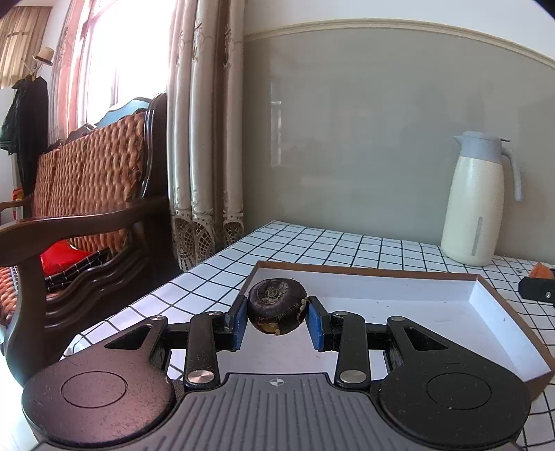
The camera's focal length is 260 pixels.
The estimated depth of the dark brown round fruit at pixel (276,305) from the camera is 13.7 centimetres.
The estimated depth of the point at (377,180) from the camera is 58.3 centimetres.
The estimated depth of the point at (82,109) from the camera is 125.6 centimetres.
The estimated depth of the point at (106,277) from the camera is 59.6 centimetres.
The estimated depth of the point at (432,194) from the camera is 53.3 centimetres.
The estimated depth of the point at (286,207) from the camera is 70.4 centimetres.
